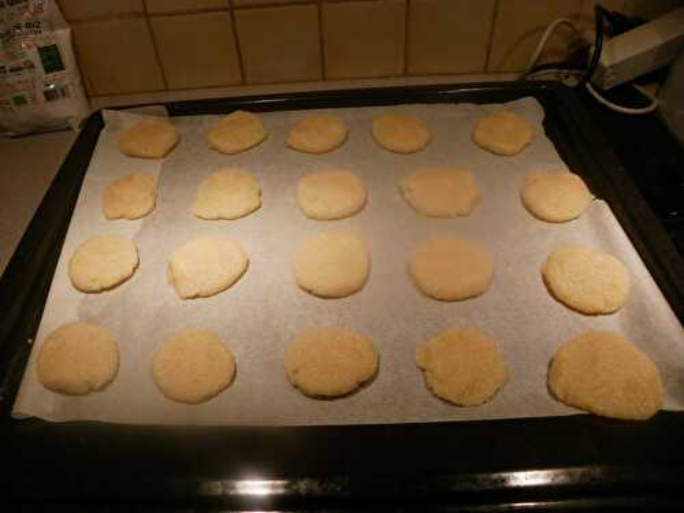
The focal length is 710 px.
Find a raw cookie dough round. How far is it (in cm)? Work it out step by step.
Position in the image: (606, 376)
Edge pixels: (553, 359), (661, 396)
Size in the image = √((661 - 553)² + (396 - 359)²) = 114 px
Physical size ≈ 6.7 cm
Depth = focal length · physical size / size in the image = 710 · 6.7 / 114 = 41.7 cm
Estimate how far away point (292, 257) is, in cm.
49.5
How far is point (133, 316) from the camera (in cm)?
46.7
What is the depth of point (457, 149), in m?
0.560
